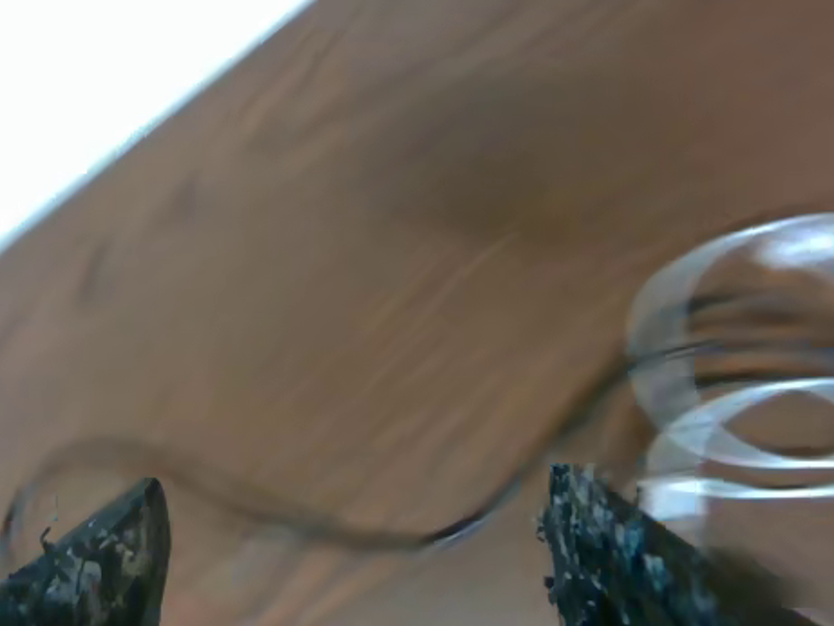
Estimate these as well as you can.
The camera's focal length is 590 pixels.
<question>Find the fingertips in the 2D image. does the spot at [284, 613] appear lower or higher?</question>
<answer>lower</answer>
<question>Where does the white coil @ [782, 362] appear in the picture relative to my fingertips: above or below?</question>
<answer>above</answer>
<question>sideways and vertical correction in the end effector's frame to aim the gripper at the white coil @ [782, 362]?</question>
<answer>19.1 cm to the right, 5.0 cm down</answer>
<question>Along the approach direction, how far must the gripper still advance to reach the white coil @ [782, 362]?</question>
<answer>15.3 cm</answer>
